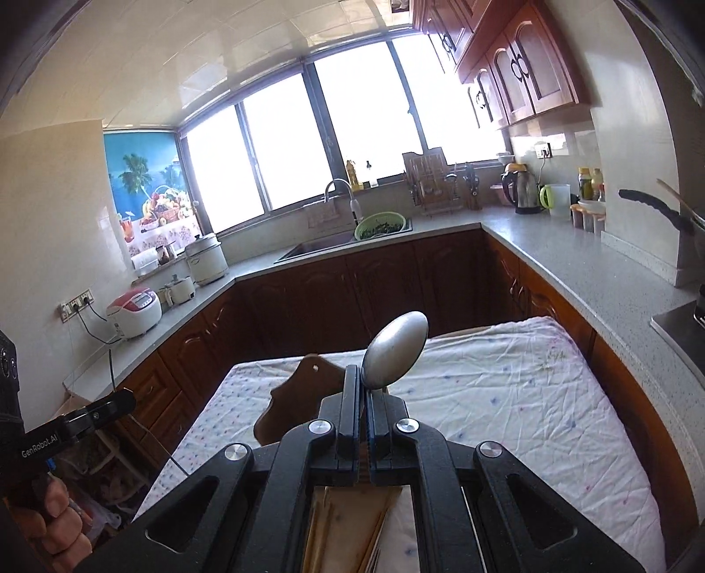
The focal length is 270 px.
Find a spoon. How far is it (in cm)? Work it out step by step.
Location: (395, 349)
Endpoints: (362, 382), (426, 318)
Size in the image = sqrt((426 - 362)**2 + (382 - 318)**2) = 91 px
Actual size ~ 3.6 cm
Depth = focal length * actual size / size in the image = 270 * 3.6 / 91 = 10.7 cm
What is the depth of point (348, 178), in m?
1.722
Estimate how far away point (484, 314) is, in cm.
138.1
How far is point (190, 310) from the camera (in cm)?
119.9
